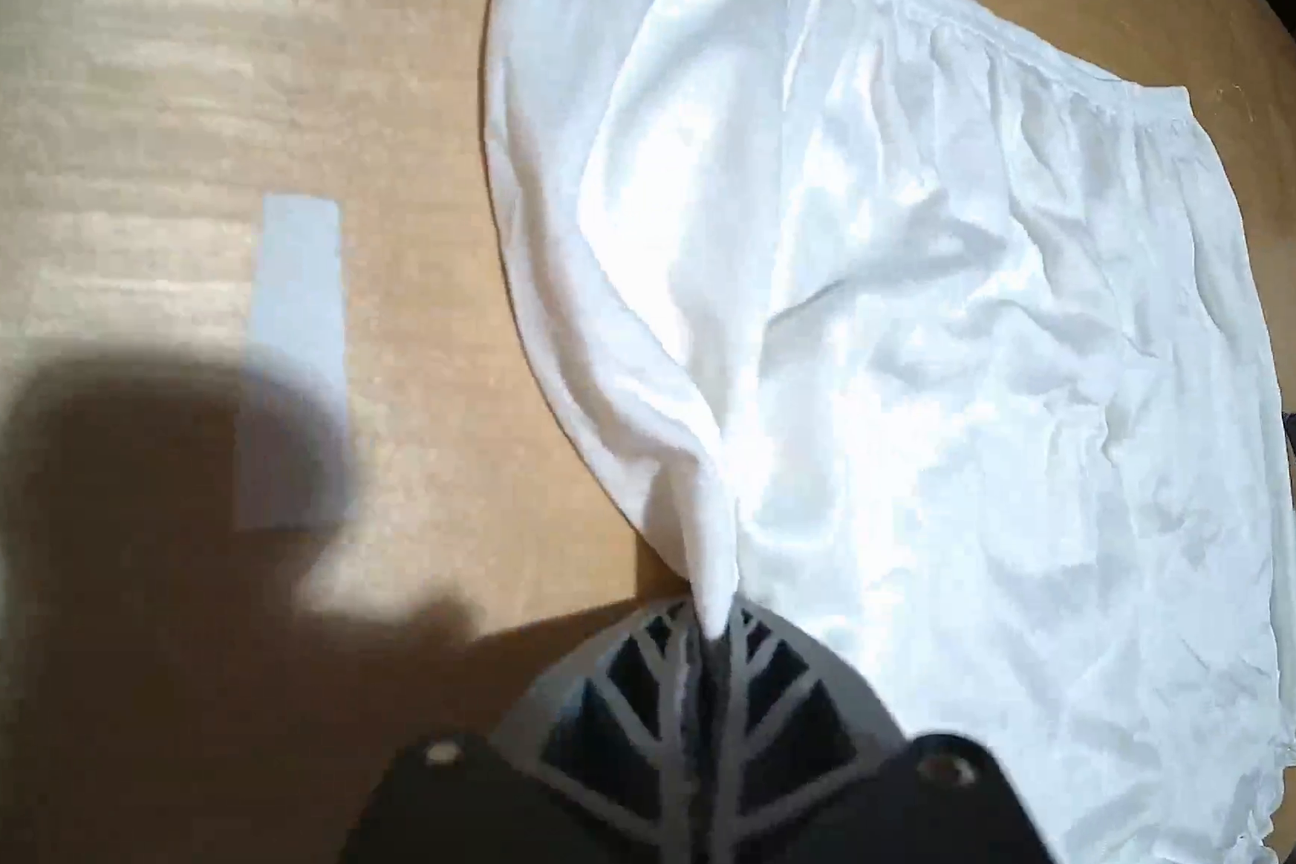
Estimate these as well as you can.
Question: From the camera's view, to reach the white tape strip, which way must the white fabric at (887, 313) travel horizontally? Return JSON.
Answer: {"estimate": "left"}

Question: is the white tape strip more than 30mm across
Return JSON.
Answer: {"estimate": false}

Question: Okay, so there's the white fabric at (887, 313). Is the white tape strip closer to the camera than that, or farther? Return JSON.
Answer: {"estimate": "closer"}

